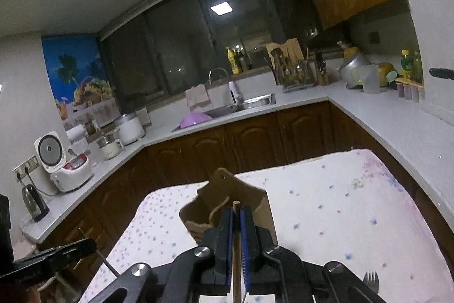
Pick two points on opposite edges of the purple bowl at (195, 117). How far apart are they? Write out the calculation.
True span ≈ 22.0 cm
Edge pixels: (181, 122), (206, 114)
Span in the image = √((206 − 181)² + (122 − 114)²) = 26 px
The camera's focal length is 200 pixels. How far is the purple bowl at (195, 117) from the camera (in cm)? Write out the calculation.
Distance = focal length × true span ÷ span in the image = 200 × 22.0 ÷ 26 = 169.2 cm
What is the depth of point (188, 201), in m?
0.63
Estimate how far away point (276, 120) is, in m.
1.26
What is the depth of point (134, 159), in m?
1.42
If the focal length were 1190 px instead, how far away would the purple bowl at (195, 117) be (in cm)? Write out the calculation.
Distance = focal length × true span ÷ span in the image = 1190 × 22.0 ÷ 26 = 1006.9 cm
